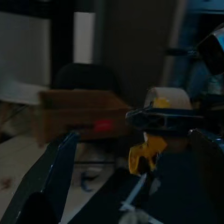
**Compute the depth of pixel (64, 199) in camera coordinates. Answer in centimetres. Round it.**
8

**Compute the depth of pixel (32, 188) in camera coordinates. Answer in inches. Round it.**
3

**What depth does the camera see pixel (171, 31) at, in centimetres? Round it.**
98

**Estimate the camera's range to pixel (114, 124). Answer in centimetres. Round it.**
97

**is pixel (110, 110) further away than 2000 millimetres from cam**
no

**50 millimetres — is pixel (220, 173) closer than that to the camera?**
no

